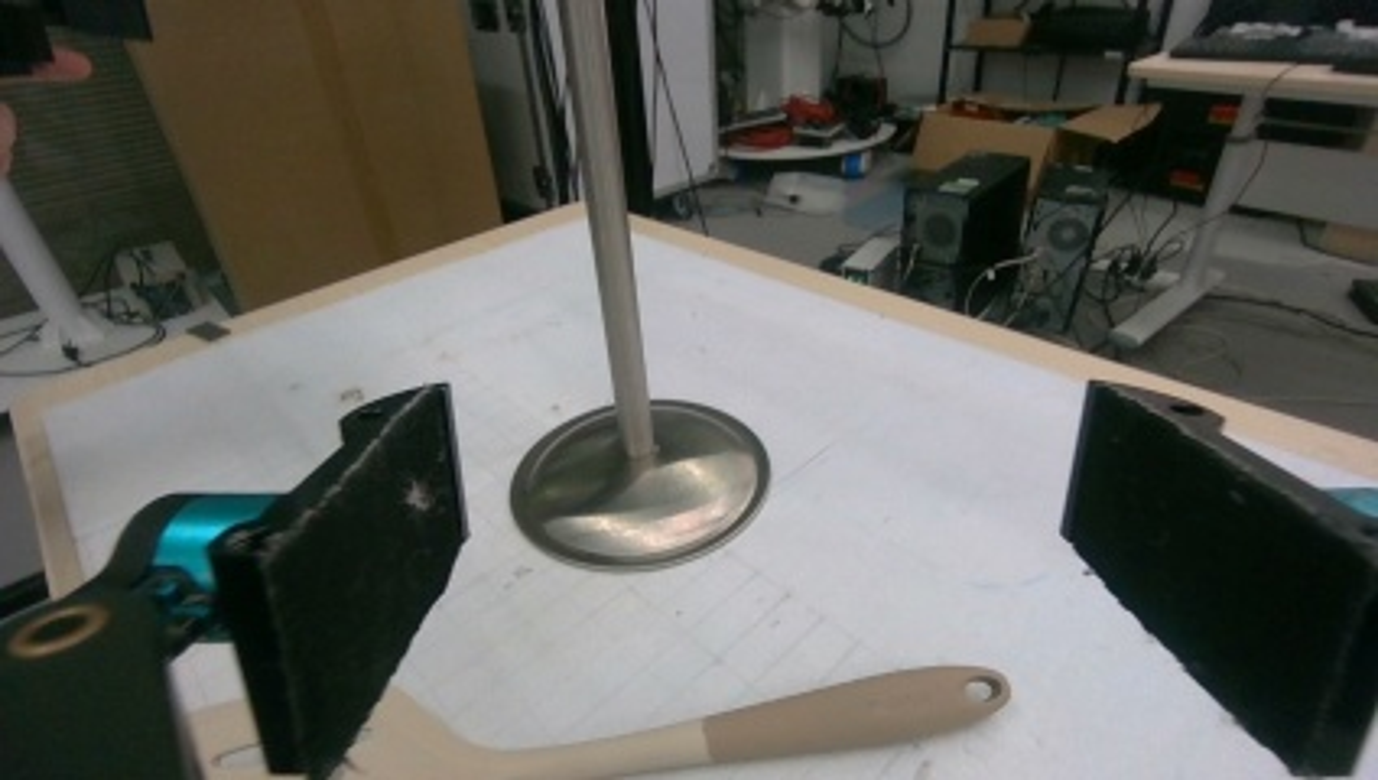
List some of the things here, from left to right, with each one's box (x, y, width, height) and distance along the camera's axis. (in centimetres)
- metal stand: [0, 176, 159, 201], 198.9 cm
- white desk: [13, 208, 1365, 572], 40.5 cm
- cardboard box: [130, 0, 370, 309], 182.4 cm
- beige spatula: [192, 666, 819, 114], 28.1 cm
- metal stand: [510, 0, 260, 569], 39.8 cm
- black computer tower: [900, 153, 130, 162], 166.9 cm
- cardboard box: [913, 94, 247, 98], 234.3 cm
- black computer tower: [1017, 166, 95, 166], 162.0 cm
- metal stand: [1108, 91, 156, 257], 162.5 cm
- white desk: [1112, 55, 266, 293], 148.7 cm
- black keyboard: [1170, 29, 208, 43], 127.5 cm

